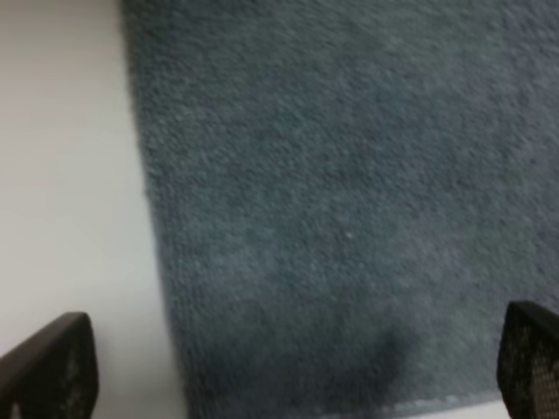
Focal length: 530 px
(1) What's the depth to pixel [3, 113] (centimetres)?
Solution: 13.7 cm
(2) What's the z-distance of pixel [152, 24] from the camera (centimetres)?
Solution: 13.6 cm
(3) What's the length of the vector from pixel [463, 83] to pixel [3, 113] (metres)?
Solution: 0.124 m
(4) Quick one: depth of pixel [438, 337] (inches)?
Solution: 6.8 in
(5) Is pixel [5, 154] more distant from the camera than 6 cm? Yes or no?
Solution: yes
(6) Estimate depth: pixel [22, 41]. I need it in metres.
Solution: 0.134 m
